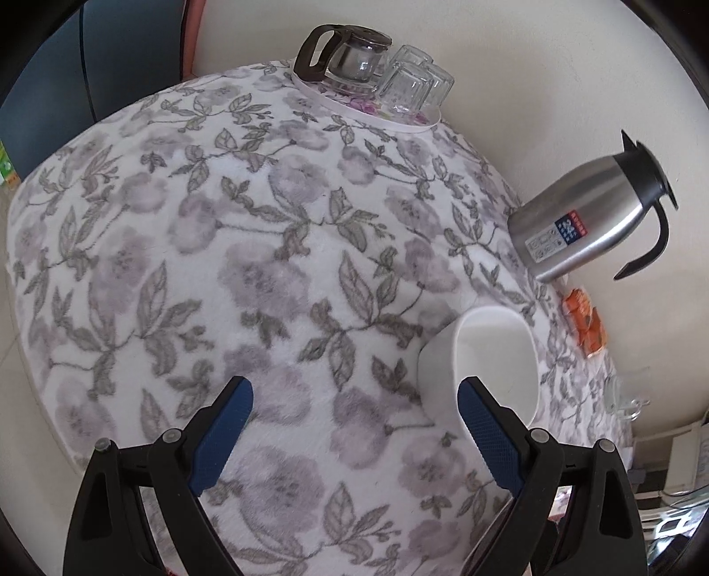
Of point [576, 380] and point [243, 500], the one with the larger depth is point [576, 380].
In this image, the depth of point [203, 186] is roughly 20.6 centimeters.
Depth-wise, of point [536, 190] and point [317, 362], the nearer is point [317, 362].
